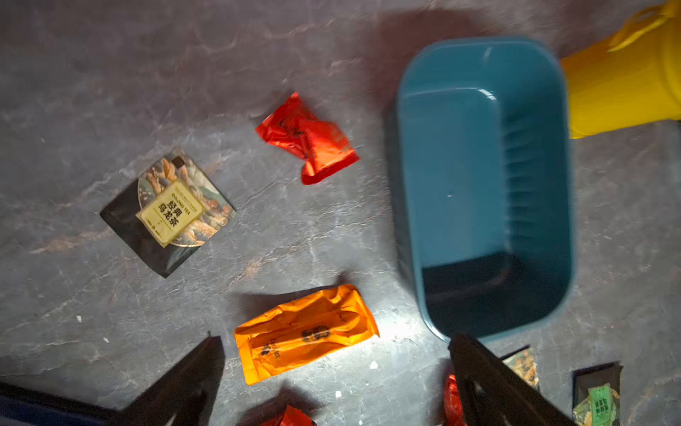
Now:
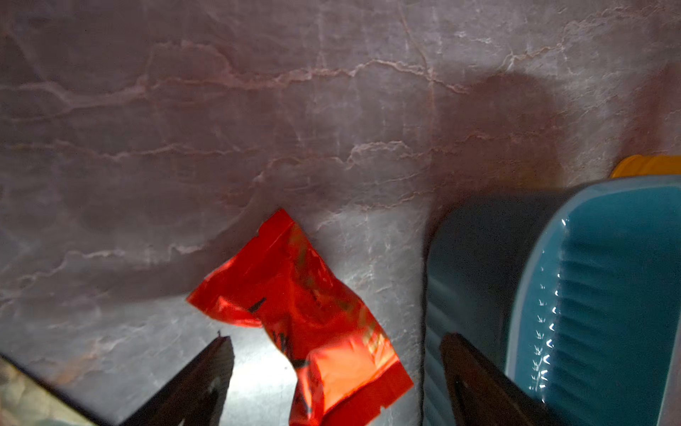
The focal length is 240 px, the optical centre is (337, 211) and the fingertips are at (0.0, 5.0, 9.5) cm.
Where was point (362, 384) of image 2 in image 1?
[336, 161]
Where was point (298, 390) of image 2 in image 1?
[305, 165]
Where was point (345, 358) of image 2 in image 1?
[327, 148]
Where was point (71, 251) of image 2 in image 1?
[210, 113]
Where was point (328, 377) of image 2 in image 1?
[319, 155]
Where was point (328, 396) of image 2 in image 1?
[319, 162]
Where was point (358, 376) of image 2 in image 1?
[334, 157]
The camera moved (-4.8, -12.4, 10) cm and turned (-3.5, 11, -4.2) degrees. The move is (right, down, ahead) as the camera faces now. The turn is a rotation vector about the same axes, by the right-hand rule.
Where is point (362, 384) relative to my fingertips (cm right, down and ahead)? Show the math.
Match in image 1: (336, 161)
Lens distortion: small
Corrected for the turn = (336, 161) rotated by (3.5, -11, 4.2) degrees = (293, 143)
Shift in y = 143 - 384 = -241 px
Pixels from centre = 143 - 211 = -68 px
Depth = (focal length * move down - pixels from centre * move ahead) / shift = (240 * (-12.4) - (-68) * 10) / (-241) = (-2976 - (-680)) / (-241) = -2296 / (-241) = 9.5 cm
Right of the camera ≈ 1.0 cm
Down from the camera ≈ 6.5 cm
Offset = (right, down, depth) - fingertips = (1.0, 6.5, 9.5) - (0.0, 5.0, 9.5) = (1.0, 1.5, 0.0) cm
Is that point where the fingertips would close? maybe
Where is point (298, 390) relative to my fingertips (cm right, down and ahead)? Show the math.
Match in image 1: (305, 165)
Lens distortion: small, but non-square pixels can throw off triangulation
Depth ≈ 8.6 cm
Right of the camera ≈ -1.4 cm
Down from the camera ≈ 6.0 cm
Offset = (right, down, depth) - fingertips = (-1.4, 6.0, 8.6) - (0.0, 5.0, 9.5) = (-1.4, 1.0, -0.9) cm
Is that point where the fingertips would close? yes
